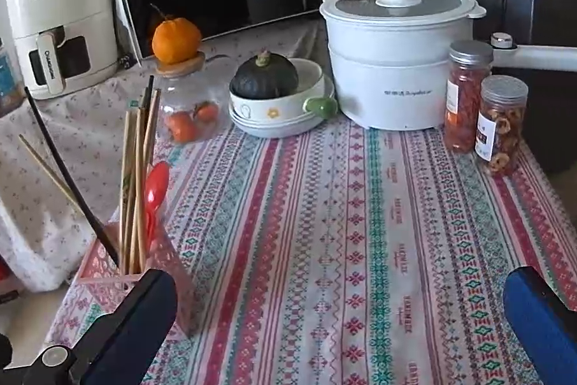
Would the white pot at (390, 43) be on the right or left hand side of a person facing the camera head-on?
Left

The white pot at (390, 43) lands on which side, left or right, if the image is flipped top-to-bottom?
Right

